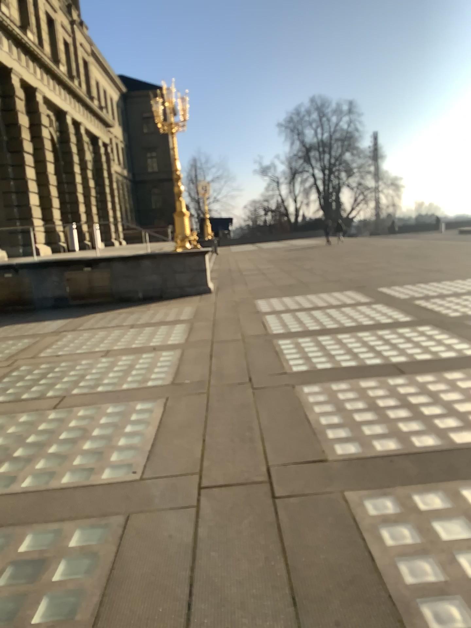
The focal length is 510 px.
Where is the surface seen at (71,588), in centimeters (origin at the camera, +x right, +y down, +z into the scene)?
(-74, 128, 233)

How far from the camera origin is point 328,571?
7.51 feet

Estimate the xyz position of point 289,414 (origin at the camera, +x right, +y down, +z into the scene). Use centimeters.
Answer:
(45, 89, 422)

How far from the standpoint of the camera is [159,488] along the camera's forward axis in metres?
3.18

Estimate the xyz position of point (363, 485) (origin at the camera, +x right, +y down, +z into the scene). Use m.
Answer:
(0.75, 1.04, 2.99)

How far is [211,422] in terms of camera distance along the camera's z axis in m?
4.23

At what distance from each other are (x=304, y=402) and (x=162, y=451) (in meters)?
1.36

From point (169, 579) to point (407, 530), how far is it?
3.84 feet

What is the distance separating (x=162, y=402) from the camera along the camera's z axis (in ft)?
15.8

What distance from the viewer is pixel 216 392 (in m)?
4.95

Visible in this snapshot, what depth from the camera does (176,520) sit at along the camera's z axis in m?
2.80

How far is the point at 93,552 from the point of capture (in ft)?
8.48

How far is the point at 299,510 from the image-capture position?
9.14 feet

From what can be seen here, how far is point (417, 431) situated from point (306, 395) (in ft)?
3.90

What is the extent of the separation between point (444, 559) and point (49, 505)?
218 centimetres

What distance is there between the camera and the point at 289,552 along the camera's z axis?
2449 mm
